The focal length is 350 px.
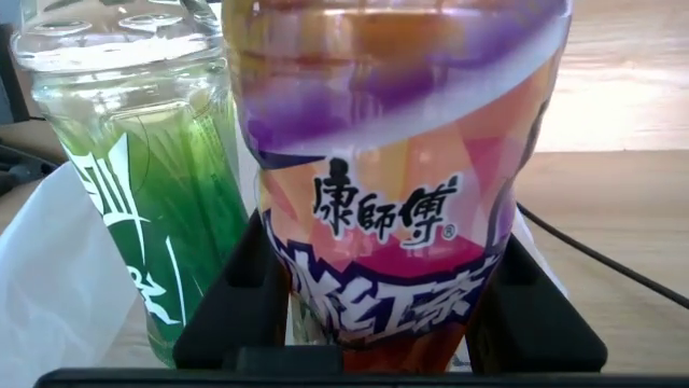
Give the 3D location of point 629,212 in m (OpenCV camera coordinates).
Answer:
(0.240, 0.016, 0.294)

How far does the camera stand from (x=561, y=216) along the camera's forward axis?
298 mm

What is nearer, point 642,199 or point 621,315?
point 621,315

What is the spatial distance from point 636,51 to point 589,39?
0.049 m

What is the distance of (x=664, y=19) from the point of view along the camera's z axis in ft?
1.115

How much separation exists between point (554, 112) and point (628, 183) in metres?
0.106

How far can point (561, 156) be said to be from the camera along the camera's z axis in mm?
400

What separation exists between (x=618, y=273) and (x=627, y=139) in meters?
0.242

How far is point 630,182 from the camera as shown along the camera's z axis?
0.338 metres

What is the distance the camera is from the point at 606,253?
0.824 ft

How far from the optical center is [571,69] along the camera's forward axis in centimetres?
37.0

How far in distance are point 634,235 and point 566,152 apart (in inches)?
6.52

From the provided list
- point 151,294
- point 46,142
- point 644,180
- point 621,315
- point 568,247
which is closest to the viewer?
point 151,294

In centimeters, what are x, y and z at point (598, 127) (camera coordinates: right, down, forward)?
(28.7, -7.5, 39.5)

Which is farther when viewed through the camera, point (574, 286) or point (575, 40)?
point (575, 40)

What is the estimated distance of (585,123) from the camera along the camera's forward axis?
0.394 meters

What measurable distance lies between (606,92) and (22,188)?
70.4 centimetres

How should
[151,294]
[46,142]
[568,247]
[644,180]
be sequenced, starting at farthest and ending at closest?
[46,142] > [644,180] > [568,247] > [151,294]

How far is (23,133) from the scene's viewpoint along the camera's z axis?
0.479 meters

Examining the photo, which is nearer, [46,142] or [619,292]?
[619,292]

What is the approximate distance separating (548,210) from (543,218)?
0.048 feet

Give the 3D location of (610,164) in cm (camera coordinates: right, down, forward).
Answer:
(28.7, -3.2, 37.5)

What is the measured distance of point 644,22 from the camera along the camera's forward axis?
341mm
